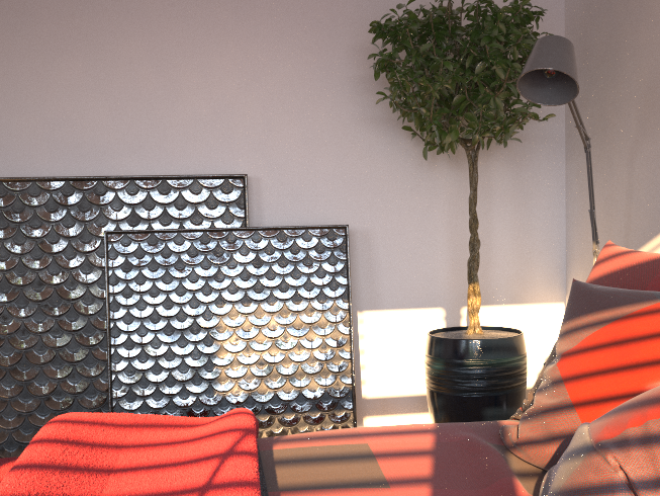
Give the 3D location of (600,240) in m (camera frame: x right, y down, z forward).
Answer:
(1.17, -0.03, 3.81)

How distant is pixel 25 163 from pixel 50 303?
23.7 inches

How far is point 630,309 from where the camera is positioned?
2026 millimetres

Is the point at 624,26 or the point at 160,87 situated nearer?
the point at 624,26

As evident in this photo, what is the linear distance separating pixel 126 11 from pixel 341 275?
4.76 feet

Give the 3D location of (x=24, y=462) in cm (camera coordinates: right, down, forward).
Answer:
(-54, 38, 162)

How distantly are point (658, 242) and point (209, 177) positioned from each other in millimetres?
1872

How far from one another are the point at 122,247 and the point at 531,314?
1888 millimetres

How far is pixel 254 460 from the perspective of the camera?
1.67 metres

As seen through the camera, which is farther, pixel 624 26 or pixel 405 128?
pixel 405 128

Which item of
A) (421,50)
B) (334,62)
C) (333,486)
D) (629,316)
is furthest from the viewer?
(334,62)

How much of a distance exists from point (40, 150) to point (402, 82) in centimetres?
157

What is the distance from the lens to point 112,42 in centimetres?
392

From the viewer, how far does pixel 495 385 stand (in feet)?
11.8

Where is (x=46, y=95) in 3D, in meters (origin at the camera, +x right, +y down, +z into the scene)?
(-1.19, -0.64, 3.90)

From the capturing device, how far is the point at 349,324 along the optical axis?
388 centimetres

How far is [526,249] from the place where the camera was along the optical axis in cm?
418

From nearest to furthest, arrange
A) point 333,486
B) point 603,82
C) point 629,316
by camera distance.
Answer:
point 333,486, point 629,316, point 603,82

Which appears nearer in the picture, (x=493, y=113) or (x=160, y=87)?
(x=493, y=113)

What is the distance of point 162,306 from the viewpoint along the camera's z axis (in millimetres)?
3791

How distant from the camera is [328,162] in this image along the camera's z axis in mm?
4056

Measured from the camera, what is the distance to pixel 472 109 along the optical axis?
146 inches

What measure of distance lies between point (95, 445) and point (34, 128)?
2323 mm
